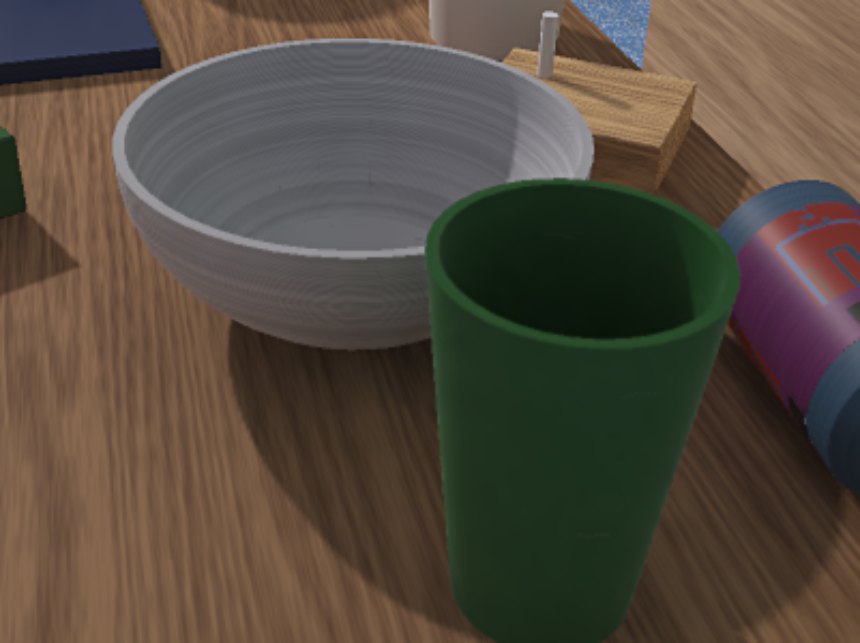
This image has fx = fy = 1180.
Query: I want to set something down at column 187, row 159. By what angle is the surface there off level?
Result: roughly 62°
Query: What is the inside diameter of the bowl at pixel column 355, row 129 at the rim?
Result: roughly 6.0in
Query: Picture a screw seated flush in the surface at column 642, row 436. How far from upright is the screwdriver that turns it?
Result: roughly 84°
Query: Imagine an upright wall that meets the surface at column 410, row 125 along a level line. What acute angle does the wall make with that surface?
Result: roughly 30°
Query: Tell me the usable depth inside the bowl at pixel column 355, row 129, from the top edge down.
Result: roughly 2.3in
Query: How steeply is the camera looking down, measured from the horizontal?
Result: roughly 36°
